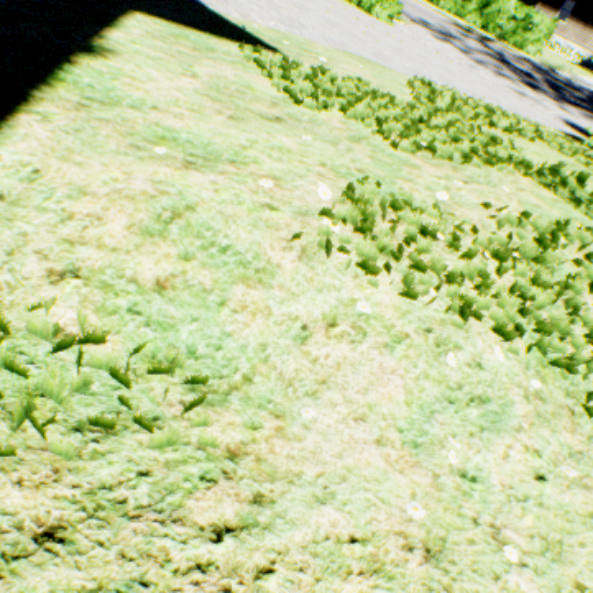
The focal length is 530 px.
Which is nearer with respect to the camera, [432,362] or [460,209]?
[432,362]

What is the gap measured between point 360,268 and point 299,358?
58cm

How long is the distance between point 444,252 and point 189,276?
62.6 inches

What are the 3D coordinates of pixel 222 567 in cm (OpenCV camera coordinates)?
(-22, 80, 146)

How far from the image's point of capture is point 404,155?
4.39 m

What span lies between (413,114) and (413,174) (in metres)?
1.42

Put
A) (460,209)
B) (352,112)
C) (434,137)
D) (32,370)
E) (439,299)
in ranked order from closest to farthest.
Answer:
(32,370)
(439,299)
(460,209)
(352,112)
(434,137)

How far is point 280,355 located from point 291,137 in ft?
6.81

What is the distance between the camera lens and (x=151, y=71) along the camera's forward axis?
12.7 ft

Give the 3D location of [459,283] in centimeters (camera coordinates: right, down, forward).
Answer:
(82, -6, 270)

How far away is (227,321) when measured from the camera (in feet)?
7.46

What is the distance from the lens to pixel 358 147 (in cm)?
415

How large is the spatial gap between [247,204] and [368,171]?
1.38 meters

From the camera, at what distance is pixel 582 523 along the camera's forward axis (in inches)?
88.3

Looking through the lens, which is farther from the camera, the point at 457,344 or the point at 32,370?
the point at 457,344

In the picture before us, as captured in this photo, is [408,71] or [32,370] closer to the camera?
[32,370]

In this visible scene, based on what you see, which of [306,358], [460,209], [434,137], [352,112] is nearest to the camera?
[306,358]

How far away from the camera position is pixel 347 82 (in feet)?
17.6

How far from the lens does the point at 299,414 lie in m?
2.14

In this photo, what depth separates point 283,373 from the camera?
2.23 metres

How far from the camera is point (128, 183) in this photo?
250 centimetres

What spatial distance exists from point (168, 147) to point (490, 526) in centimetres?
250

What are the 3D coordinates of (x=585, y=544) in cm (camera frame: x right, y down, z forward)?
(123, 106, 213)
